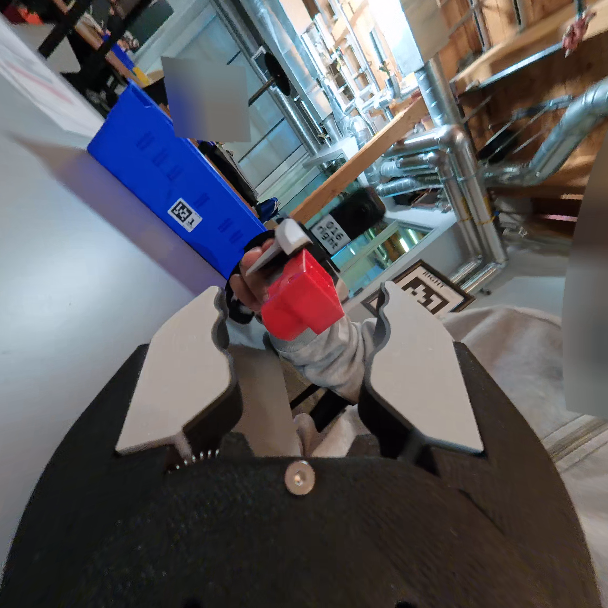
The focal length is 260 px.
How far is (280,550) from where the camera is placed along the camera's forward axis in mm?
41

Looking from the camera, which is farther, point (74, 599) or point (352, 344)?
point (352, 344)

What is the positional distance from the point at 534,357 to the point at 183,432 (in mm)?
380

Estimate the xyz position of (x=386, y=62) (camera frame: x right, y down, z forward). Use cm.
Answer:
(77.0, -225.6, 238.0)

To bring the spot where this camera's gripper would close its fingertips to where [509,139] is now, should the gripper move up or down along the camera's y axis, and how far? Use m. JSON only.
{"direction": "up", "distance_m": 1.540}

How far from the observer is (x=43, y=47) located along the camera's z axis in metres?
0.735

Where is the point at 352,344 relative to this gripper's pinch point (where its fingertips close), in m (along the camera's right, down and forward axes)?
(0.084, 0.078, 0.287)

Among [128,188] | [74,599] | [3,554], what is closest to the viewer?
[74,599]

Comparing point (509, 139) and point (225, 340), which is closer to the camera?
point (225, 340)

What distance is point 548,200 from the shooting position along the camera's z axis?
8.646 ft

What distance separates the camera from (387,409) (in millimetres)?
67

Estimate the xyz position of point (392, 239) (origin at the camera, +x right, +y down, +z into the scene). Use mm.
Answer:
(1540, -1126, 4456)

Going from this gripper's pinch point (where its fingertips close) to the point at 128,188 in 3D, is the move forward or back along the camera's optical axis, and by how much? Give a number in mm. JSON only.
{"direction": "forward", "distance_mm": 209}

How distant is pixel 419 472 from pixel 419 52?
2.987 metres

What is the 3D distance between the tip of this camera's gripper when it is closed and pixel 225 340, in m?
0.055

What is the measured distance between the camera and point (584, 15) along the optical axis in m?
1.400

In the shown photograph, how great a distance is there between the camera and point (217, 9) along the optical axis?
192.65 inches

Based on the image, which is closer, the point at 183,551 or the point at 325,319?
the point at 183,551

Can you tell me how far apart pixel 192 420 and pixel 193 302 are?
0.190 feet

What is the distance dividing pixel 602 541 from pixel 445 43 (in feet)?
10.077

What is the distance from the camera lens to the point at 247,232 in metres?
0.401

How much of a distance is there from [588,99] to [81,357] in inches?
99.94

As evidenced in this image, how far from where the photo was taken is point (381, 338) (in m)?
0.101

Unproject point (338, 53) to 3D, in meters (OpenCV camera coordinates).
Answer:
(0.477, -3.505, 3.576)

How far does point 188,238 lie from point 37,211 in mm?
215

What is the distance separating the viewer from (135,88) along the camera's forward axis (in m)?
0.324

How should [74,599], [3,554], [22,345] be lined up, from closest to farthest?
[74,599] < [3,554] < [22,345]
